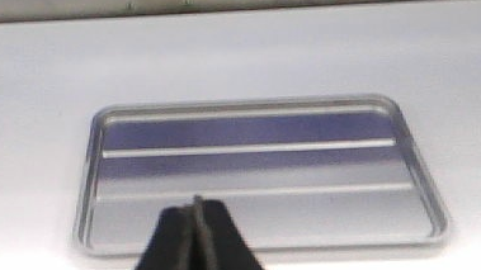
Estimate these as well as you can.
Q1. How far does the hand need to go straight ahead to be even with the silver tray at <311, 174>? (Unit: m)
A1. 0.290 metres

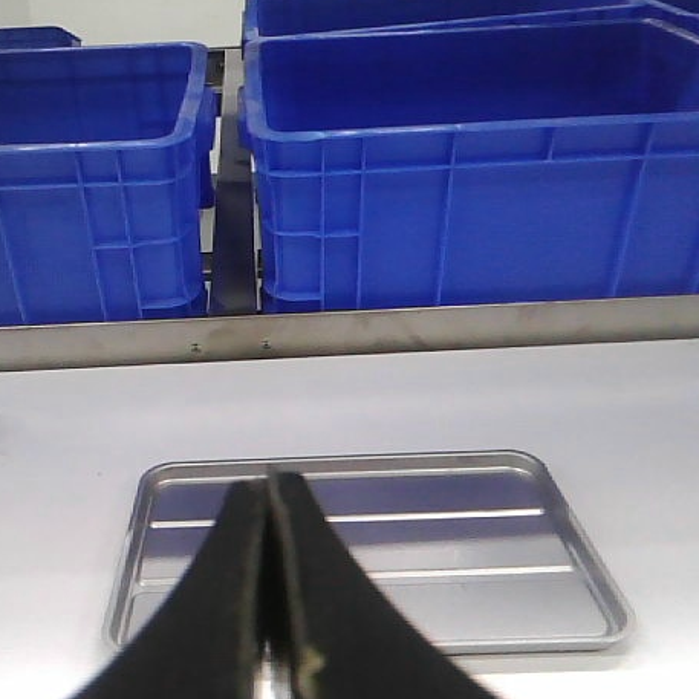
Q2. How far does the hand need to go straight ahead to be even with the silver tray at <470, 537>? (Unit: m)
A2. 0.237 metres

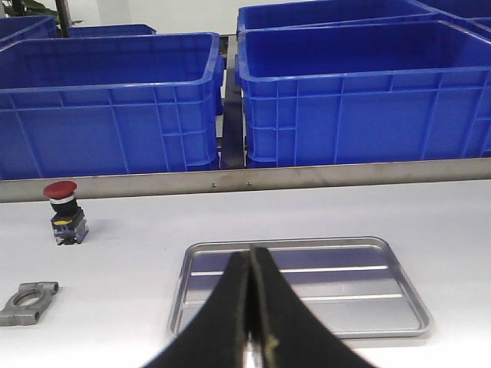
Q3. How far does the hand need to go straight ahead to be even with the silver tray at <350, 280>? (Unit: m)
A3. 0.237 metres

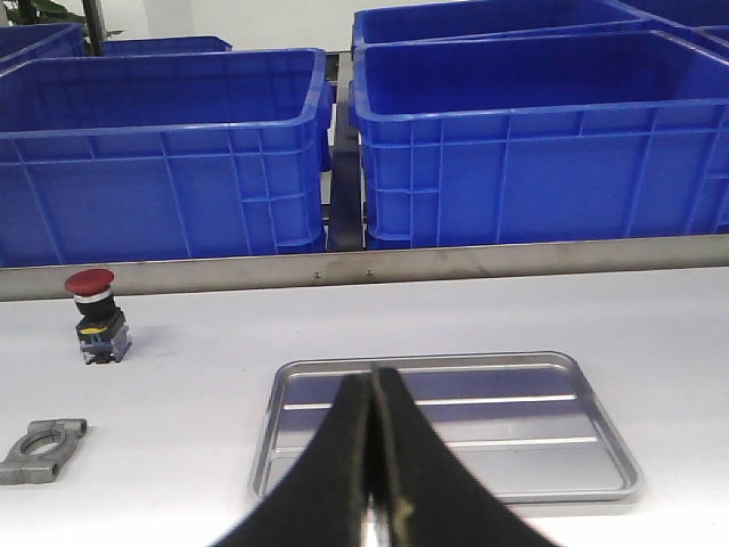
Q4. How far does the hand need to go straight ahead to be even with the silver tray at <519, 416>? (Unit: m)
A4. 0.237 metres

